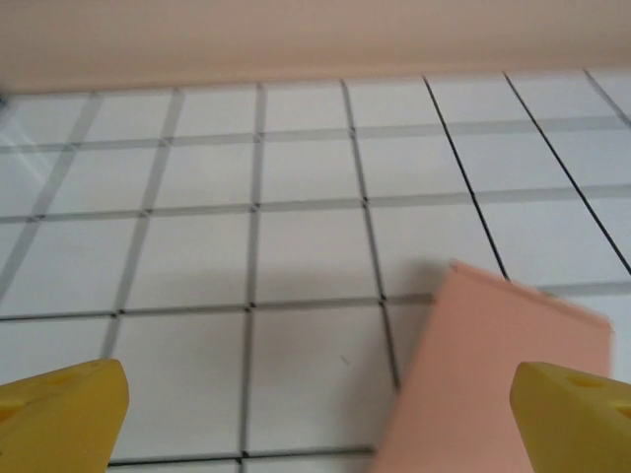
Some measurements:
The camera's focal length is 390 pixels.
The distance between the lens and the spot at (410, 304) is 29.1 centimeters.
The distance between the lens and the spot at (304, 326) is 28.3 centimeters.
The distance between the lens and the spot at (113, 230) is 34.1 centimeters.
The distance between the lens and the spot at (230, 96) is 46.4 centimeters.
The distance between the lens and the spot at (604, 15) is 46.0 centimeters.
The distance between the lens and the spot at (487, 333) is 24.4 centimeters.
